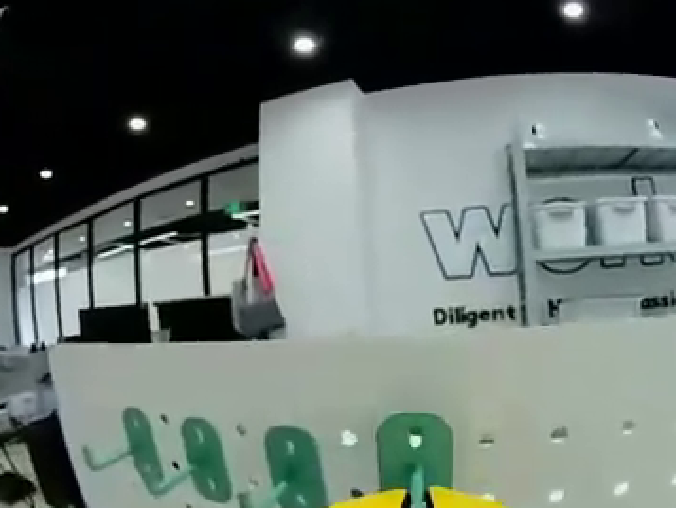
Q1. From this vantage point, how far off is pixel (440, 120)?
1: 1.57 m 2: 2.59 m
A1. 2

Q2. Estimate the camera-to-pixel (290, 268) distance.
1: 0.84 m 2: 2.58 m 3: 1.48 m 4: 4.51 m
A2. 2

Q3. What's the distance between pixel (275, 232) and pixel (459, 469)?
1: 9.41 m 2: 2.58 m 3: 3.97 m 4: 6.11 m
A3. 2

